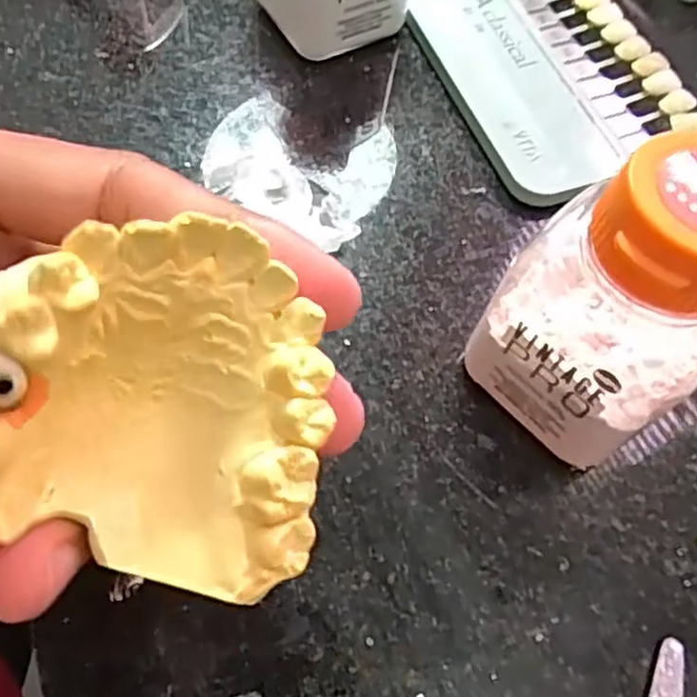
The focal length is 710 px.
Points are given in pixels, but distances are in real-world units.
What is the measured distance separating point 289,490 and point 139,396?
0.090ft

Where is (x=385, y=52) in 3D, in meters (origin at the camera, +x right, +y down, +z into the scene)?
(0.012, -0.099, 0.233)

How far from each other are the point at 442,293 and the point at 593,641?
3.41 inches

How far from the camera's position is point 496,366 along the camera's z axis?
16.6 centimetres

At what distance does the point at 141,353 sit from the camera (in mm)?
106

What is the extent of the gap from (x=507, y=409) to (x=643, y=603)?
49 mm

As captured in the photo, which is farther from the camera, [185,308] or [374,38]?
[374,38]

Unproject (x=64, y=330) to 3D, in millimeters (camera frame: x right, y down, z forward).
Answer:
(-37, -2, 91)

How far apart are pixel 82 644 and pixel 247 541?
0.218 ft

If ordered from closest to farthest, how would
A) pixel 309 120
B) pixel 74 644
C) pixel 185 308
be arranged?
pixel 185 308
pixel 74 644
pixel 309 120

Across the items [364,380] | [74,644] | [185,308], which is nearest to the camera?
[185,308]

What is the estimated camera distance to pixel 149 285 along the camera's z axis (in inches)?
3.90

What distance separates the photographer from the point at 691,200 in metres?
0.121

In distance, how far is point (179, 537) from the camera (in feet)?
0.352

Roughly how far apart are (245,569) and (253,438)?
0.060 feet

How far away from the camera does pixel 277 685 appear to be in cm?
14.7

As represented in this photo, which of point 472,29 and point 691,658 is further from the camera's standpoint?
point 472,29

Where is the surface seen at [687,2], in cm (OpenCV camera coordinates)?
(12.1, -12.5, 25.7)

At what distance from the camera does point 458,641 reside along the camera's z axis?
155 millimetres

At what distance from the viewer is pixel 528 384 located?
16.1 centimetres

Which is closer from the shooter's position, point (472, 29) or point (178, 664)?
point (178, 664)

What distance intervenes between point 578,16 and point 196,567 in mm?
219

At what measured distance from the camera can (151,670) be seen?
14.6 centimetres
